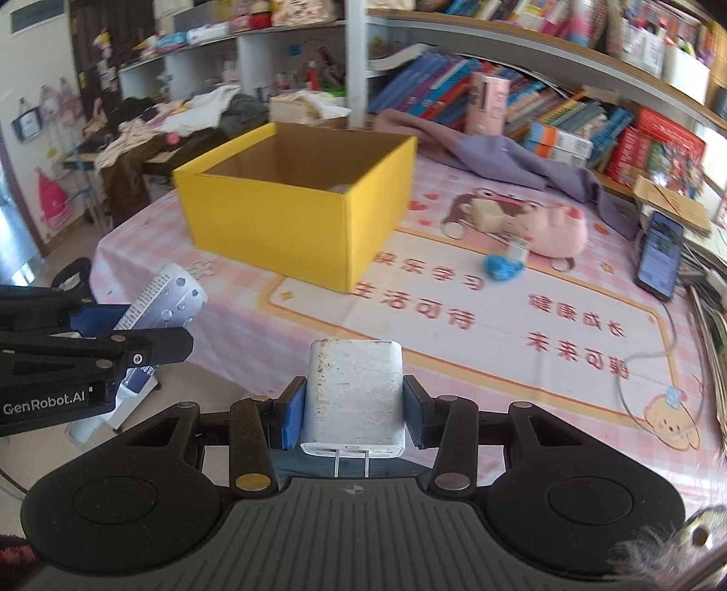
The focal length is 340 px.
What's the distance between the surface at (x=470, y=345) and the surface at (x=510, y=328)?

The 3D distance between the surface at (x=470, y=345) and the surface at (x=510, y=328) comes to 5.4 cm.

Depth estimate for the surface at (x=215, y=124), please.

The distance from the camera to the surface at (x=215, y=124) is 74.1 cm.

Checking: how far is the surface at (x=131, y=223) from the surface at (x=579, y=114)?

The surface at (x=131, y=223) and the surface at (x=579, y=114) sit about 93.8 cm from each other.

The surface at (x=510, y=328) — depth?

From where the picture was taken, the surface at (x=510, y=328) is about 32.5 cm away.

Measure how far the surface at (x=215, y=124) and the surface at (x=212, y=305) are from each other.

Going straight from the surface at (x=215, y=124) to the surface at (x=212, y=305) covers 63.5 cm.

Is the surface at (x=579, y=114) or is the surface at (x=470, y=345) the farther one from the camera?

Given the surface at (x=579, y=114) and the surface at (x=470, y=345), the farther one from the lens is the surface at (x=579, y=114).

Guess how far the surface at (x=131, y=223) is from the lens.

Along the camera's viewing axis, the surface at (x=131, y=223) is 49.2 cm out.

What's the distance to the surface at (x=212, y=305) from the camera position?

The photo places the surface at (x=212, y=305) at a depth of 35.8 cm.

